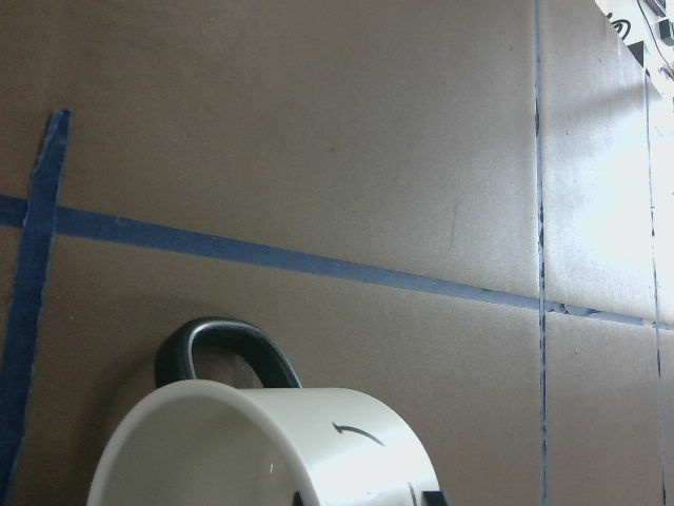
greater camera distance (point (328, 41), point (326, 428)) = point (328, 41)
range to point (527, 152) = 43.7 centimeters
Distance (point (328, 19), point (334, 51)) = 1.7 centimeters
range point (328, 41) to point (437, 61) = 10.9 centimeters
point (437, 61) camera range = 34.6 centimeters
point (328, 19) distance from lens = 27.2 centimeters
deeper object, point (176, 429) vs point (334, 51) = point (334, 51)
